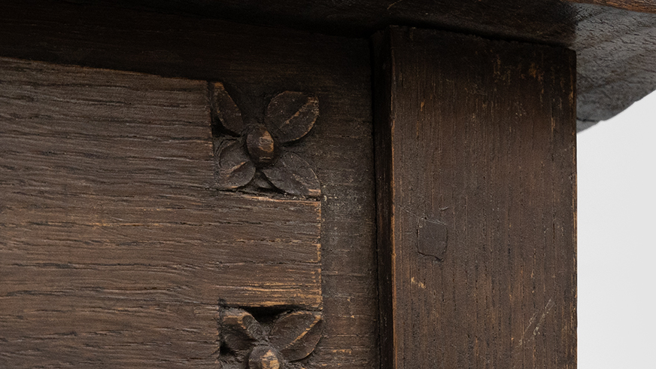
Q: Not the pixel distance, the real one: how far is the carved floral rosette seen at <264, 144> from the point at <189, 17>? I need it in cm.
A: approx. 4.5 cm
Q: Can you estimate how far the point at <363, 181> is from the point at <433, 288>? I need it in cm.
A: approx. 4.0 cm
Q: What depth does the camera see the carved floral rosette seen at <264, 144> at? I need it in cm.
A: approx. 79.3 cm
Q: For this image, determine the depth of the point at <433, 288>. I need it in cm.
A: approx. 81.1 cm
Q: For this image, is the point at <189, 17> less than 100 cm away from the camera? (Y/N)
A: Y
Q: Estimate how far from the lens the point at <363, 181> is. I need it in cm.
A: approx. 81.4 cm
